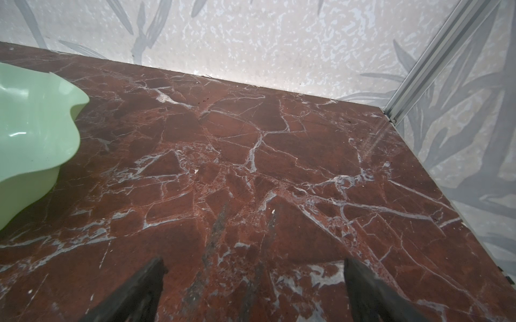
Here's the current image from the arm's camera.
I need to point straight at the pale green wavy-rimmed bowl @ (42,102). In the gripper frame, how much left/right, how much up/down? 231mm to the left and 53mm up
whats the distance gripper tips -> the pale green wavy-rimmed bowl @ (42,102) 280mm
